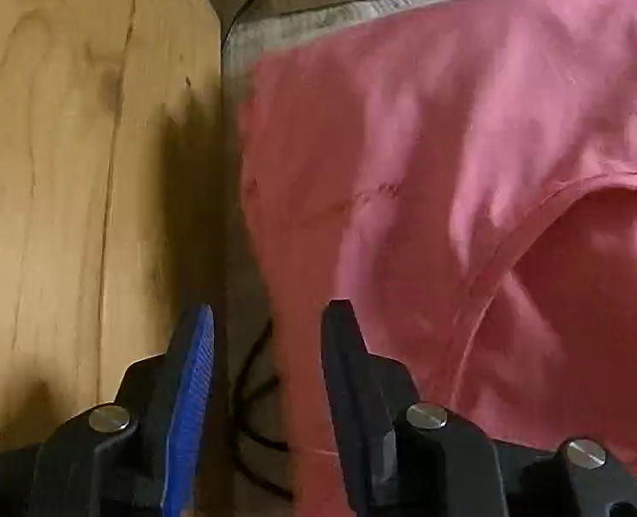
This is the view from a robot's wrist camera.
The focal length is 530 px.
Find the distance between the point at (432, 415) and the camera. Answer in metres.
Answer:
0.083 metres
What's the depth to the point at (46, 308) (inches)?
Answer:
5.7 inches
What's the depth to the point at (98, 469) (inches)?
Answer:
2.7 inches
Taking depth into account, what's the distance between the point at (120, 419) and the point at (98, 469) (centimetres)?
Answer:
1.2 centimetres
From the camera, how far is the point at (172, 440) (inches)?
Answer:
3.2 inches
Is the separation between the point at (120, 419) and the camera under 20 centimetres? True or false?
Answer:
true
